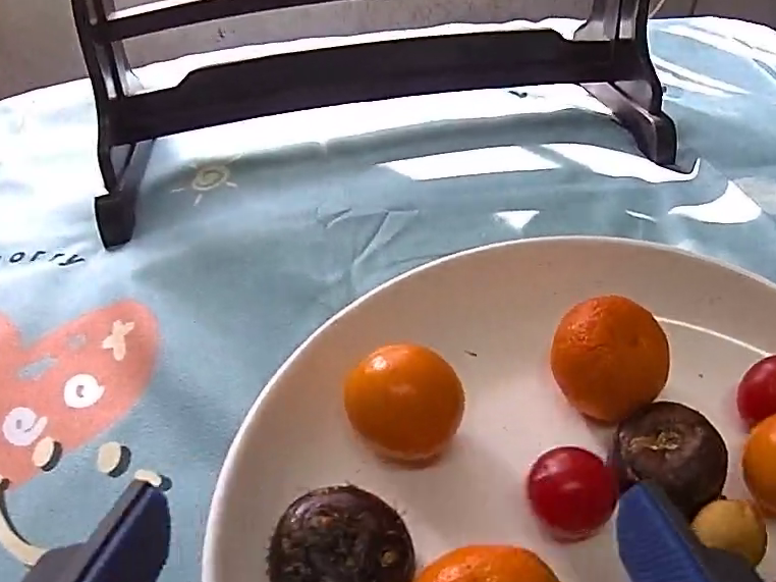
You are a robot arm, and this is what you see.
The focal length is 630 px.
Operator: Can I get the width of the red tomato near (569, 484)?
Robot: 2.6 centimetres
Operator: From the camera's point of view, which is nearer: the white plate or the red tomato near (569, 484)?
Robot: the red tomato
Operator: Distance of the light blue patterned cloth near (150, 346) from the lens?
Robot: 25.8 centimetres
